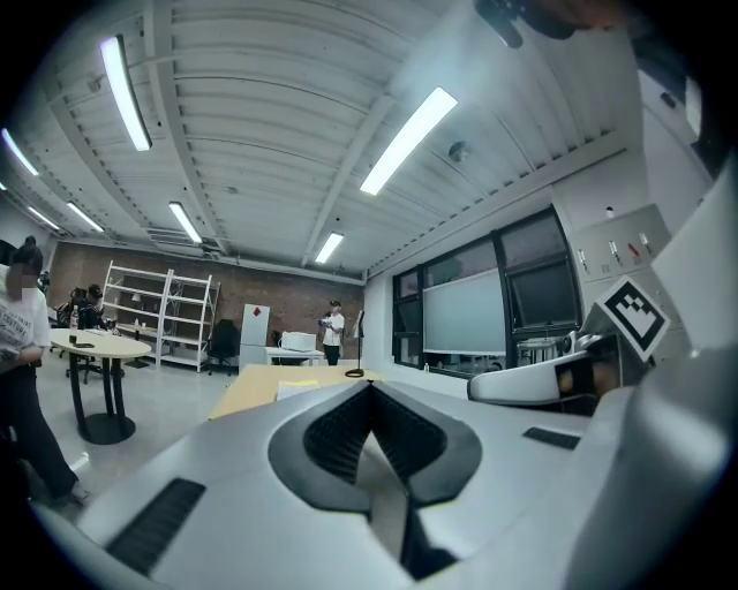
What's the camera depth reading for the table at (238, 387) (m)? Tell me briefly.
Its depth is about 0.72 meters.

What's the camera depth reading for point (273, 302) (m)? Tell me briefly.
Its depth is about 4.04 meters.

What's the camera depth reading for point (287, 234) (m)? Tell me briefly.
Its depth is about 3.17 meters.

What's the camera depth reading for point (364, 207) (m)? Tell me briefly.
Its depth is about 2.46 meters.

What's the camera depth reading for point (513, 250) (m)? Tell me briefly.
Its depth is about 2.03 meters.

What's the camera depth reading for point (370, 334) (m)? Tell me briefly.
Its depth is about 4.56 meters.

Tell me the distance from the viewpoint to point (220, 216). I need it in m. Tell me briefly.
Roughly 2.43 meters.

